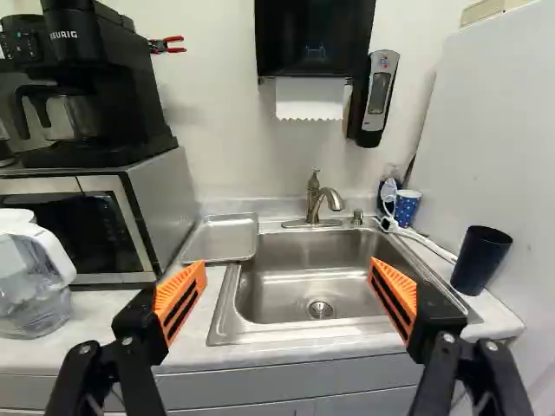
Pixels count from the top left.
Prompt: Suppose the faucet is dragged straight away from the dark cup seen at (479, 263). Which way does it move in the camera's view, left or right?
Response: left

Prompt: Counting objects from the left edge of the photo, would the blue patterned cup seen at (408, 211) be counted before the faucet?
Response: no

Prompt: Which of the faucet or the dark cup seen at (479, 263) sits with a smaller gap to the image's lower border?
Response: the dark cup

